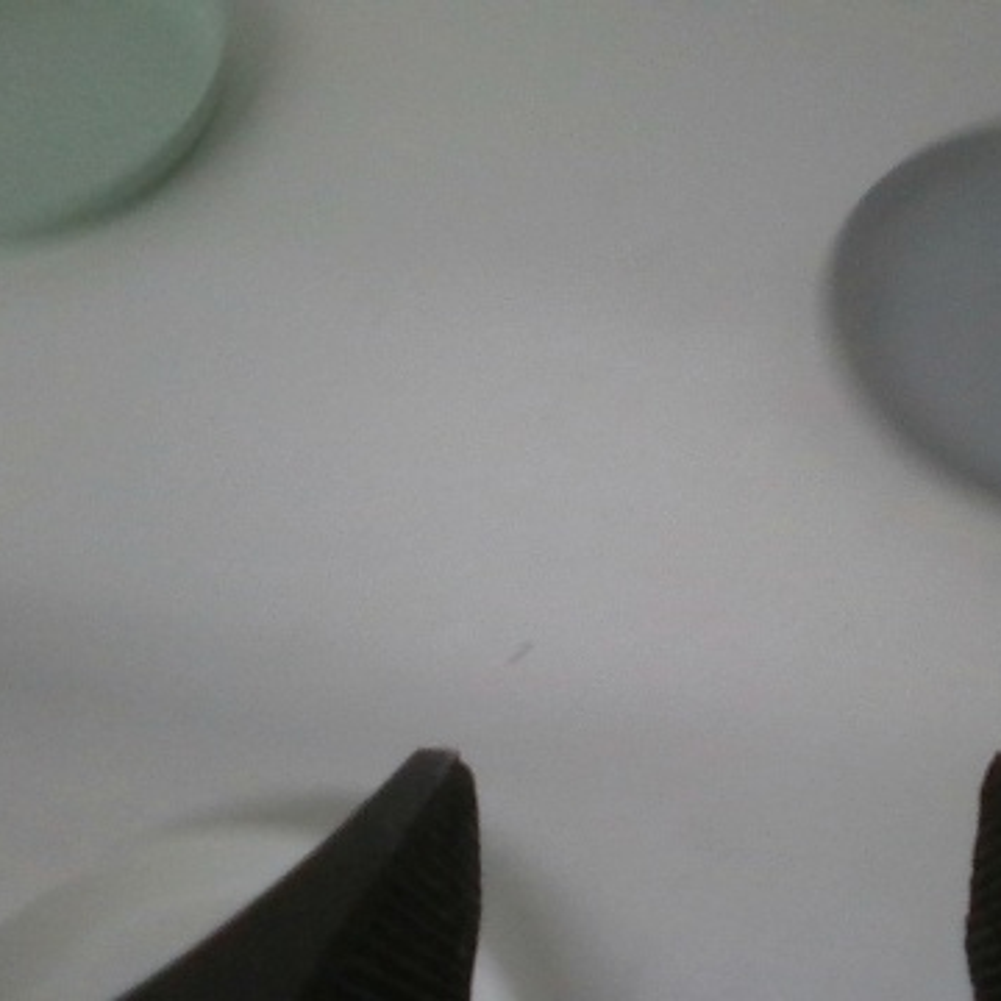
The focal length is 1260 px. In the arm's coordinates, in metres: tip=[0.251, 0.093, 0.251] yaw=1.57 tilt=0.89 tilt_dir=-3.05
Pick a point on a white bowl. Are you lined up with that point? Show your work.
White bowl: at (190, 905)
Where the gripper would land if lowered vertically: below the picture
Offset right in the picture ≈ -0.173 m
Offset up in the picture ≈ 0.052 m
Picture right, in the arm's axes = (cos(yaw), sin(yaw)) = (cos(1.57), sin(1.57)) = (0.001, 1.000)
Picture up, in the arm's axes = (-sin(yaw), cos(yaw)) = (-1.000, 0.001)
Move = offset right · picture right + offset up · picture up = -0.173 · (0.001, 1.000) + 0.052 · (-1.000, 0.001) = (-0.052, -0.173) m
Goal = tip + move = (0.251, 0.093) + (-0.052, -0.173) = (0.199, -0.080) m
Length of the move = √((-0.052)² + (-0.173)²) = 0.181 m
Lined up (within 0.02 m)? 0.181 ≥ 0.02, so no
